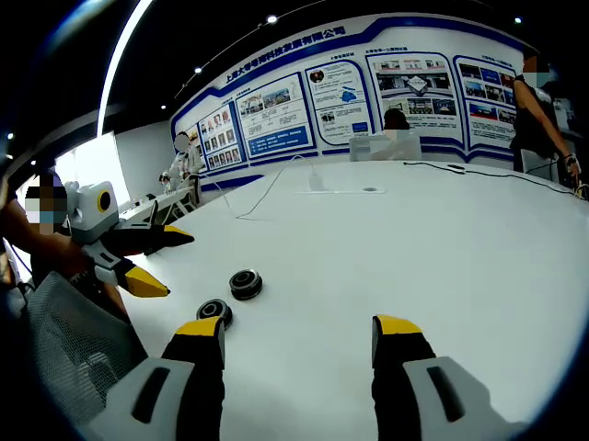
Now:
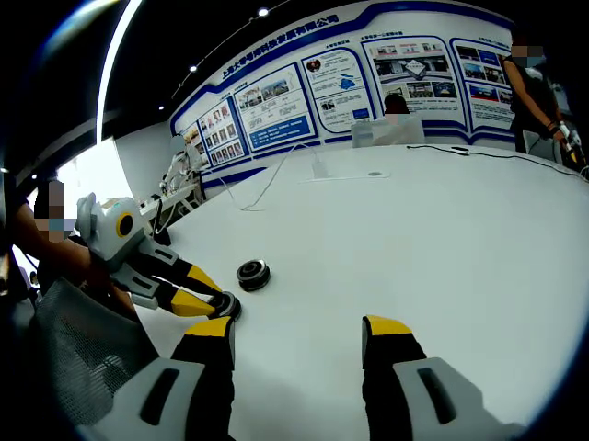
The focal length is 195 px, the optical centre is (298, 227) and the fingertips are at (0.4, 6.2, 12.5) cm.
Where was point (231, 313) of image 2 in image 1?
[222, 318]
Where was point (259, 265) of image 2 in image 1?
[252, 275]
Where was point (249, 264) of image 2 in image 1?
[242, 273]
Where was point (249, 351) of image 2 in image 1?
[241, 360]
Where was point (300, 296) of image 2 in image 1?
[292, 307]
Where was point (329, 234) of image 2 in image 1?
[322, 248]
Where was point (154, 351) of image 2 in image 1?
[144, 354]
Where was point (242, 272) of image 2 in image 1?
[235, 281]
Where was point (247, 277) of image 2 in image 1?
[239, 287]
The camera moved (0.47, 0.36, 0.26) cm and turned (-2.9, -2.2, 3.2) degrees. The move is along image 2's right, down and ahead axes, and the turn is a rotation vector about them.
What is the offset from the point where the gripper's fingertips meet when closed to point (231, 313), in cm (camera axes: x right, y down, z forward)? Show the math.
Same point in image 1: (222, 318)
Lens distortion: too large to triangulate
Depth ≈ 18.6 cm
Right of the camera ≈ -7.2 cm
Down from the camera ≈ 9.2 cm
Offset = (right, down, depth) - fingertips = (-7.2, 9.2, 18.6) - (0.4, 6.2, 12.5) = (-7.6, 3.0, 6.1) cm
If I closed now, would that point be between the fingertips? no
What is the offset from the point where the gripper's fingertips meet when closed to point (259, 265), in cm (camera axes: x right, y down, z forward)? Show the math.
Same point in image 1: (252, 275)
Lens distortion: small
Without the rotation = (252, 275) rotated by (2.9, 2.2, -3.2) degrees = (263, 267)
Disparity in x = 263 - 259 = 4 px, too small to triangulate
Depth ≈ 24.4 cm
Right of the camera = (x - centre x) × depth / focal length = (259 - 298) × 24.4 / 195 = -4.9 cm
Down from the camera = (y - centre y) × depth / focal length = (265 - 227) × 24.4 / 195 = 4.8 cm
Offset = (right, down, depth) - fingertips = (-4.9, 4.8, 24.4) - (0.4, 6.2, 12.5) = (-5.3, -1.4, 11.9) cm
If I closed now, would that point be between the fingertips? no
